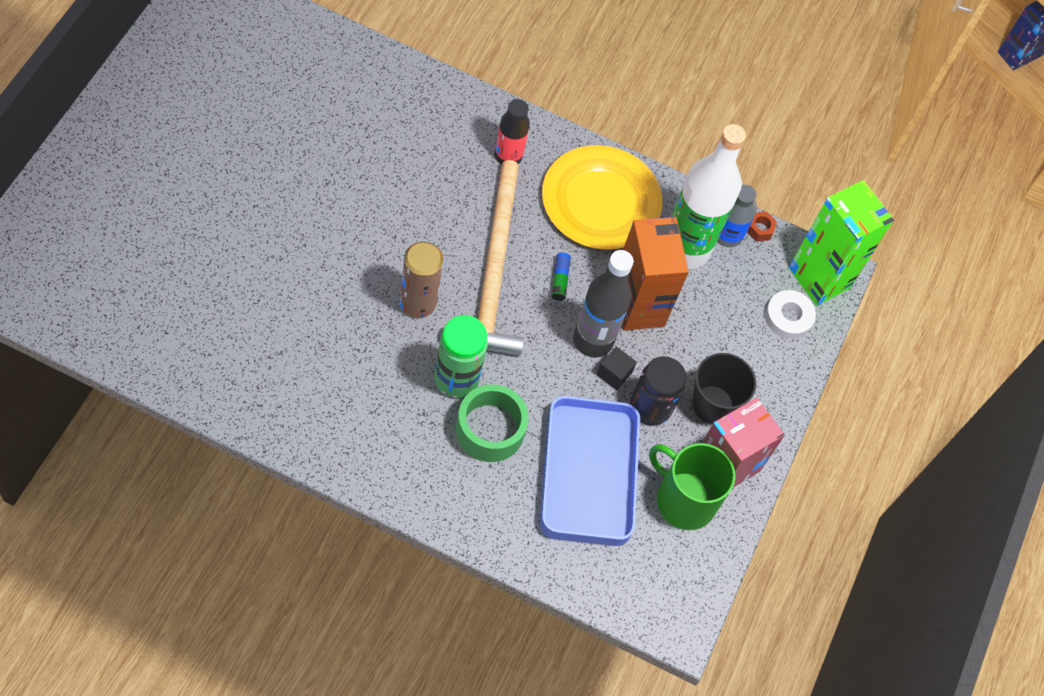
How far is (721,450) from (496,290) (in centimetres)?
40.5

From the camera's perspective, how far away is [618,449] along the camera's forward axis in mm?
2235

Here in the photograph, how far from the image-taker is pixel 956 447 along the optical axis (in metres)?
2.69

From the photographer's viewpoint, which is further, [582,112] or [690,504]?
[582,112]

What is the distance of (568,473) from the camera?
2.21 meters

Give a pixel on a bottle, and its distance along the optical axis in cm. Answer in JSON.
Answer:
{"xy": [739, 218], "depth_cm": 233.5}

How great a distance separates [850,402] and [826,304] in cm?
87.4

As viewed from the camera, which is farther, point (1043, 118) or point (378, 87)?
point (1043, 118)

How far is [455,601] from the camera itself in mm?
2934

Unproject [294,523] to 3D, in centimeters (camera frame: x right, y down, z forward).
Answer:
(-42.0, 32.4, 296.2)

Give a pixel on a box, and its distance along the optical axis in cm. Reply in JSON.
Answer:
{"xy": [840, 242], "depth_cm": 224.5}

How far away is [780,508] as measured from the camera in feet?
10.15

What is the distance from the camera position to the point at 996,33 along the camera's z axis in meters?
3.66

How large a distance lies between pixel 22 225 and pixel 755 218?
1067mm

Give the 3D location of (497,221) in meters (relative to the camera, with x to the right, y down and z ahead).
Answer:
(-0.035, -0.185, 2.351)

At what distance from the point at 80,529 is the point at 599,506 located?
1.16m

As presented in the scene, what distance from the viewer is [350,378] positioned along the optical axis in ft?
7.34

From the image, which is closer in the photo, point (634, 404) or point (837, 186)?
point (634, 404)

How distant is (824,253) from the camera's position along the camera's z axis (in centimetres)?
229.5
